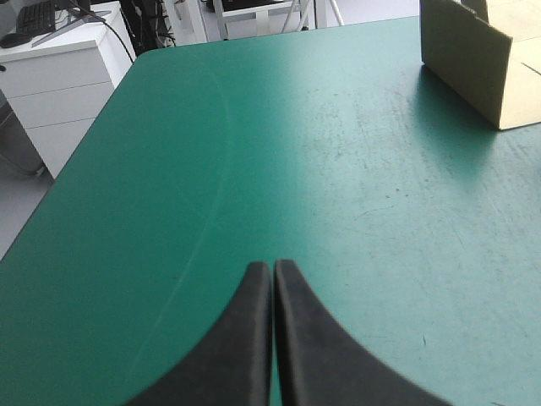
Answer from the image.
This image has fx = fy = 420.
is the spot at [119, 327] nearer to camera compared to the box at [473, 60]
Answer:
yep
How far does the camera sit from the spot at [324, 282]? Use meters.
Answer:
0.326 meters
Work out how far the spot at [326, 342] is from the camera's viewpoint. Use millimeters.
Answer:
76 millimeters
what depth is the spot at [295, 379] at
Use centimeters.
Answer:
6.5 centimeters
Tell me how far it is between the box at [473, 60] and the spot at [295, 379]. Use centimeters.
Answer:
46.8 centimeters
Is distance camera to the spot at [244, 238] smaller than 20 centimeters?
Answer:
nope
